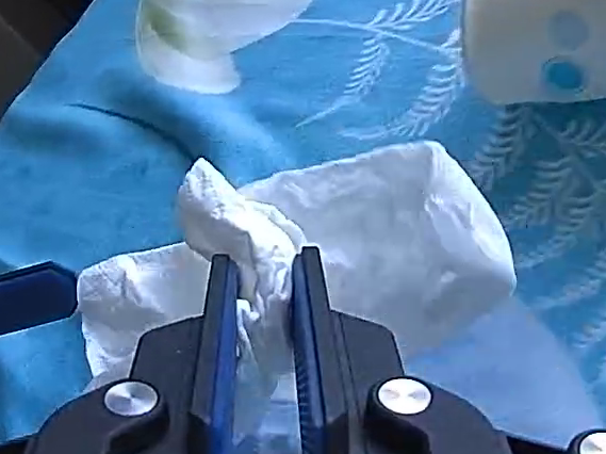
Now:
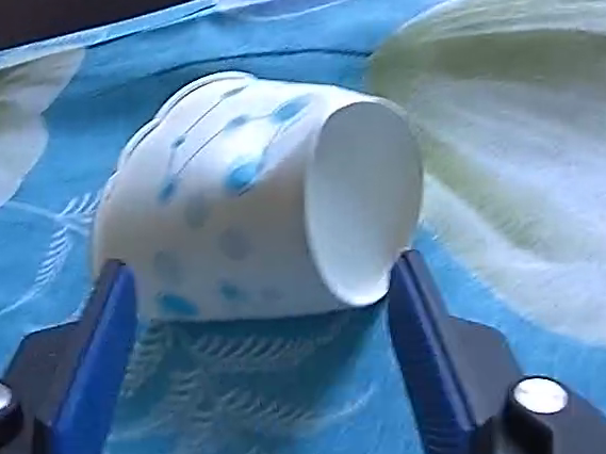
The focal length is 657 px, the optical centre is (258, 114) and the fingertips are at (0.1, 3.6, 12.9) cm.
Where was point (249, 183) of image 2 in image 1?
out of view
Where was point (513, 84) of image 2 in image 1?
out of view
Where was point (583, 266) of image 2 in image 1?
out of view
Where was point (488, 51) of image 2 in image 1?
out of view
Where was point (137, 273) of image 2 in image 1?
[520, 45]
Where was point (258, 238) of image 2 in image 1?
out of view
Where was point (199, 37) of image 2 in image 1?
out of view
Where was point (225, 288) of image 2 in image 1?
out of view
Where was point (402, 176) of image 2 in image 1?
out of view
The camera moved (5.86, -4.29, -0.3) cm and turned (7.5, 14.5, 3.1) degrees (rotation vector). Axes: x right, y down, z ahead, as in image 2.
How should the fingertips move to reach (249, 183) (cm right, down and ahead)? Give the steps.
In image 1: out of view, so can't triangulate
Depth by eye ≈ 15.0 cm
Right of the camera = (x - centre x) × depth / focal length = (249 - 258) × 15.0 / 657 = -0.2 cm
Down from the camera = (y - centre y) × depth / focal length = (183 - 114) × 15.0 / 657 = 1.6 cm
Offset = (right, down, depth) - fingertips = (-0.2, 1.6, 15.0) - (0.1, 3.6, 12.9) = (-0.3, -2.0, 2.1) cm
Would closing now pinch that exact spot? no
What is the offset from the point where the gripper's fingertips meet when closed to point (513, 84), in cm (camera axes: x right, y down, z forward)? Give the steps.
In image 1: out of view, so can't triangulate
Depth by eye ≈ 18.9 cm
Right of the camera ≈ 7.8 cm
Down from the camera ≈ -0.9 cm
Offset = (right, down, depth) - fingertips = (7.8, -0.9, 18.9) - (0.1, 3.6, 12.9) = (7.7, -4.5, 6.0) cm
Would closing now pinch that exact spot? no
